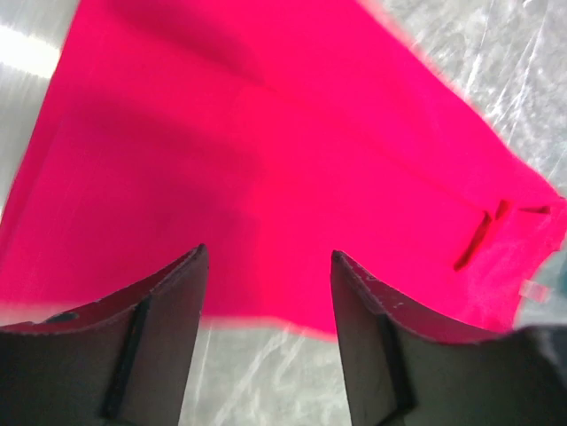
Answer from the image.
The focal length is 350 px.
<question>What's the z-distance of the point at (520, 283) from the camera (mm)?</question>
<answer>Its depth is about 498 mm.</answer>
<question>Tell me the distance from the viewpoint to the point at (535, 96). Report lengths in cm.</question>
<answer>Maybe 40.5 cm.</answer>
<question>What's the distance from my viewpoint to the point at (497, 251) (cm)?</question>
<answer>Close to 43.1 cm.</answer>
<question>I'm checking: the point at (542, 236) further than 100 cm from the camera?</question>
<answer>nope</answer>
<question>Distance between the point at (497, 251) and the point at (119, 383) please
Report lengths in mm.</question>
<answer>roughly 471 mm</answer>
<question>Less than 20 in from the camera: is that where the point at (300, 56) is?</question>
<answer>yep</answer>
